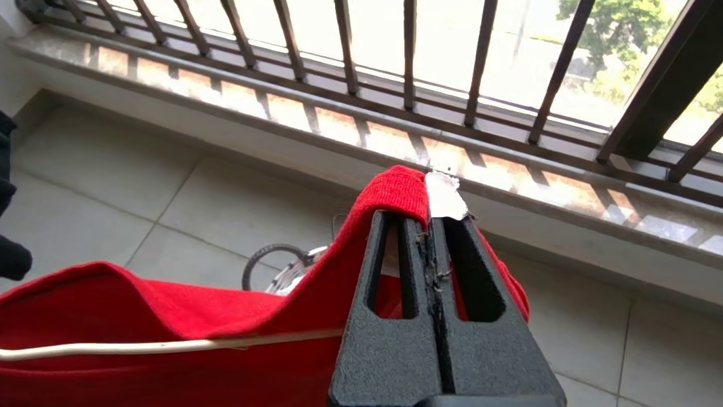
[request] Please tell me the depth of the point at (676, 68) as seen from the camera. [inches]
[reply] Roughly 24.3 in from the viewpoint.
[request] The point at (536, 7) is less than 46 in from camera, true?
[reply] Yes
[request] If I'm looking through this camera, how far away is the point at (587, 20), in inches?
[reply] I'd say 23.9 in.
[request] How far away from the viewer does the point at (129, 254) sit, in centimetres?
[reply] The point at (129, 254) sits about 119.5 cm away.
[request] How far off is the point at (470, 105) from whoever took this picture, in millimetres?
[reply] I'd estimate 830 mm.
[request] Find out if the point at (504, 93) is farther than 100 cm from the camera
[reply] No
